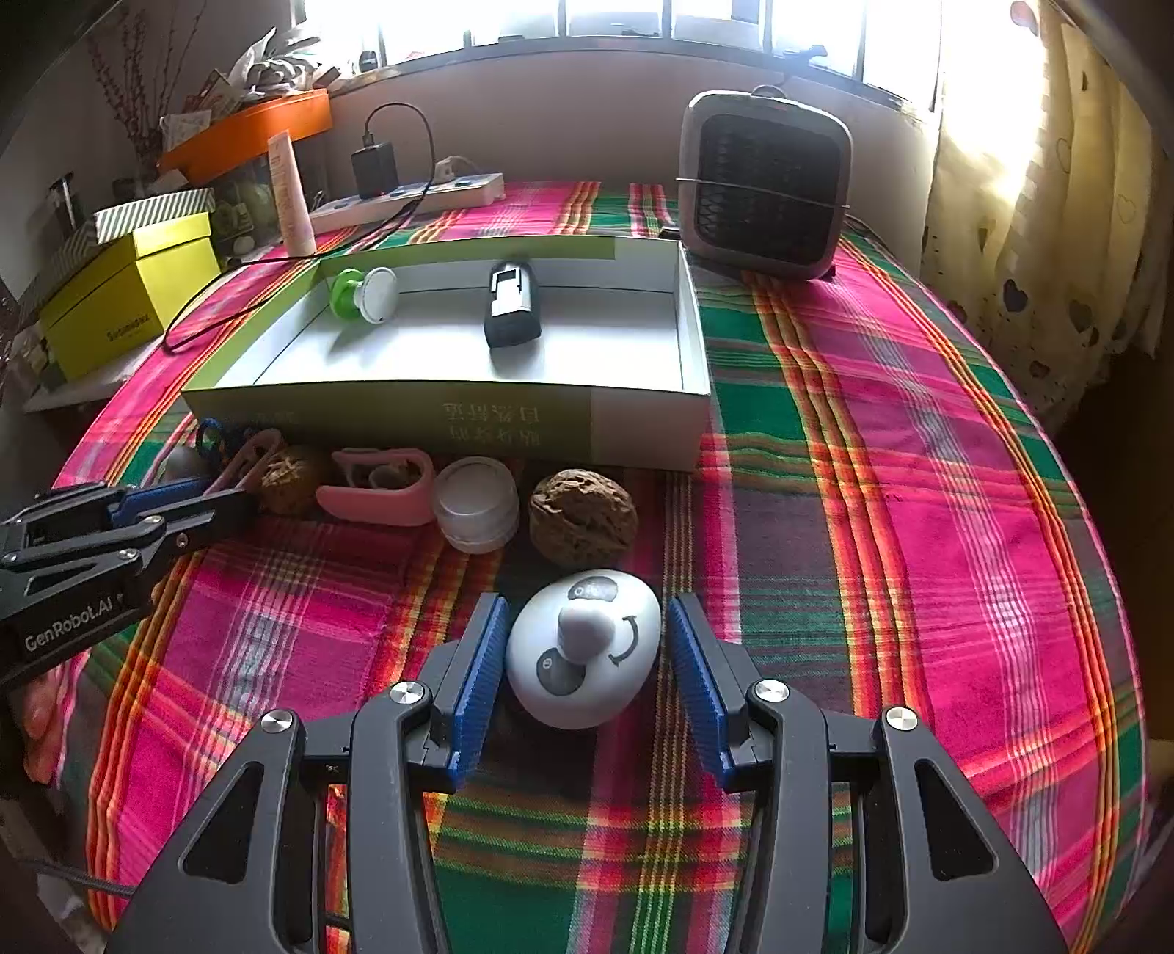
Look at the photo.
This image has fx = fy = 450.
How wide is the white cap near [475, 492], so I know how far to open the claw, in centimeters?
It measures about 2.7 centimeters.
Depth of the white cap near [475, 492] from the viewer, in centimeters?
I'd say 13.6 centimeters.
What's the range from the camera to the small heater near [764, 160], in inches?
Around 8.4 inches.
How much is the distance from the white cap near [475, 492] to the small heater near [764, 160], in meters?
Just about 0.270 meters.
